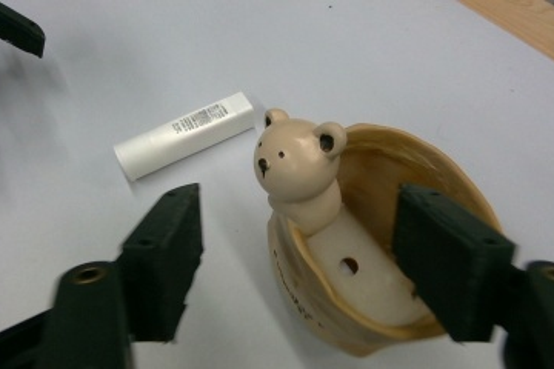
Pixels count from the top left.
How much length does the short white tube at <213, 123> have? 87 mm
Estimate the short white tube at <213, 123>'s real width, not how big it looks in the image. 24 mm
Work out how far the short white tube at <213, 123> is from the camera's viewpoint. 208 mm
